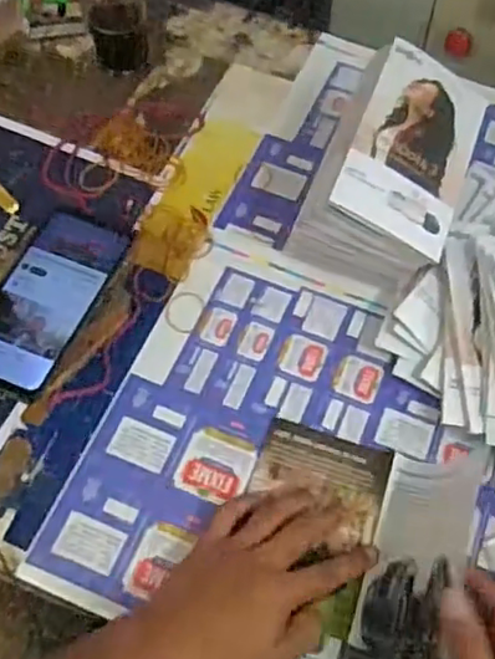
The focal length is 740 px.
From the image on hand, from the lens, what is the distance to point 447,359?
1.920ft

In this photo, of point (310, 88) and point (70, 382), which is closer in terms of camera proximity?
point (70, 382)

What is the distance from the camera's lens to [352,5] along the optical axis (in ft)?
2.579

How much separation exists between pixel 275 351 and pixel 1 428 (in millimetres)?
221

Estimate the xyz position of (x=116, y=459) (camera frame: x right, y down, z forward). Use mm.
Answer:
(-99, 98, 574)

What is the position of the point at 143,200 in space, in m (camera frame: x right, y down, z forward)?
(-0.094, -0.118, 0.682)

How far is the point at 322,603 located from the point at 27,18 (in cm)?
62.0

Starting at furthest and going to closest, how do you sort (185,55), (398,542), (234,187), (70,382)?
(185,55), (234,187), (70,382), (398,542)

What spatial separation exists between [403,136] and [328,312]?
0.520 feet

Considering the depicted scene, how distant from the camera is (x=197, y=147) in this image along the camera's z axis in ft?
2.344

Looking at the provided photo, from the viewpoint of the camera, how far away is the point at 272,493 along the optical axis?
0.559 metres

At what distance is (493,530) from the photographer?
0.555 m

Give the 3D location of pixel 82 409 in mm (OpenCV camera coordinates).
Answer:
(-127, 62, 588)

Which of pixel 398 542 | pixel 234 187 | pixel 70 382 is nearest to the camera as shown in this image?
pixel 398 542

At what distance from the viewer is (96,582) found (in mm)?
535

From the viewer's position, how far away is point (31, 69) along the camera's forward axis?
74.3 cm

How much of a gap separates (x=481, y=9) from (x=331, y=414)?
1.526 feet

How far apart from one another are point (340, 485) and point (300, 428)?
0.179ft

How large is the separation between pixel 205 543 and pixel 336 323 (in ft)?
0.695

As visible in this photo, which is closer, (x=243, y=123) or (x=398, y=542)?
(x=398, y=542)

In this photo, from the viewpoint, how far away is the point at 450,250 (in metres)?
0.598

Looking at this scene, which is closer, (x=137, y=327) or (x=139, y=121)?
(x=137, y=327)

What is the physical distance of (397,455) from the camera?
570mm
